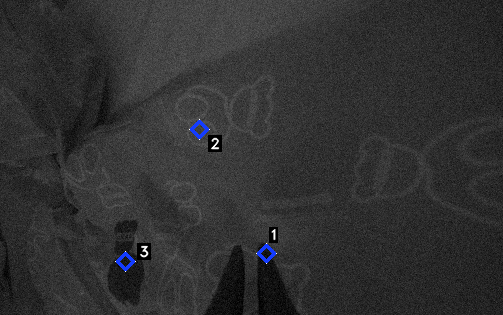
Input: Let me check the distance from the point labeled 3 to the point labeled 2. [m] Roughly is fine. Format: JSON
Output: {"estimate_m": 0.13}
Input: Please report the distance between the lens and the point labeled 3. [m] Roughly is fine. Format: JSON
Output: {"estimate_m": 0.15}
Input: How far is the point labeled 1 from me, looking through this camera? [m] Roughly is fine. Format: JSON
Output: {"estimate_m": 0.08}
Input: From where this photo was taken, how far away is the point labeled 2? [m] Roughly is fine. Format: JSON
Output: {"estimate_m": 0.12}
